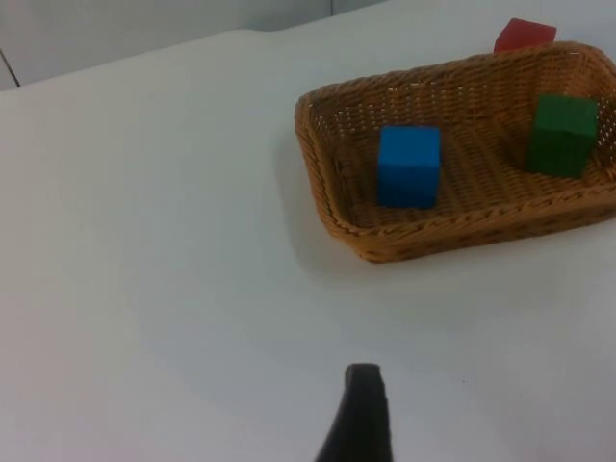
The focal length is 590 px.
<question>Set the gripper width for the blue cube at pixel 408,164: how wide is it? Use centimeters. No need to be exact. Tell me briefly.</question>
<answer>Something like 5 centimetres.</answer>
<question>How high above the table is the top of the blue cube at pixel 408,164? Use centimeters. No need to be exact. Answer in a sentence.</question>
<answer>It reaches 6 centimetres.</answer>
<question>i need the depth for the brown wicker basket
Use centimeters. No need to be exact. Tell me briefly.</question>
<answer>58 centimetres or so.</answer>
